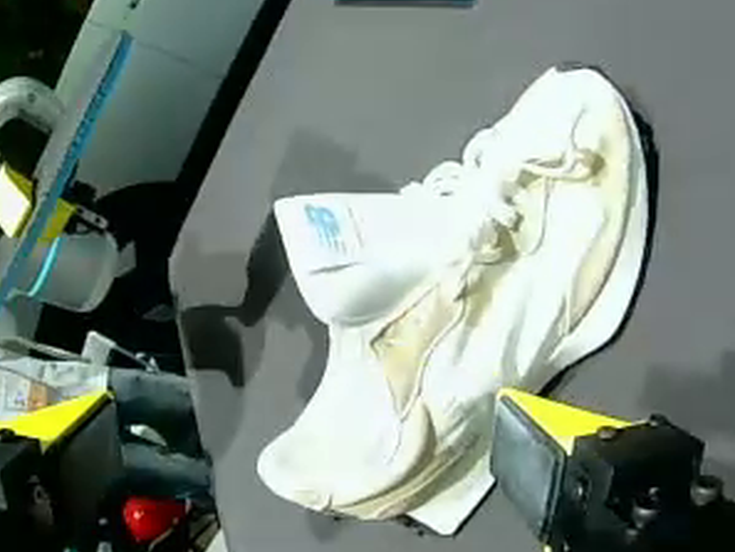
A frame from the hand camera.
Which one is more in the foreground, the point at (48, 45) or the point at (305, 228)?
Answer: the point at (305, 228)
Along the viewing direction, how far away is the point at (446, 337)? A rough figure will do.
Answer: 236 mm
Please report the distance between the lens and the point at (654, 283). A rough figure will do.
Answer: 245 mm
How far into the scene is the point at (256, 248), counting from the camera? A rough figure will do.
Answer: 701 mm
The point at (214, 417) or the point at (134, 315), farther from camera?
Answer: the point at (134, 315)
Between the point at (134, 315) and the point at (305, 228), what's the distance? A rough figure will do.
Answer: 2827 mm
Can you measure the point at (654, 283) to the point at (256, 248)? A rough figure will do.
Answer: 548 mm
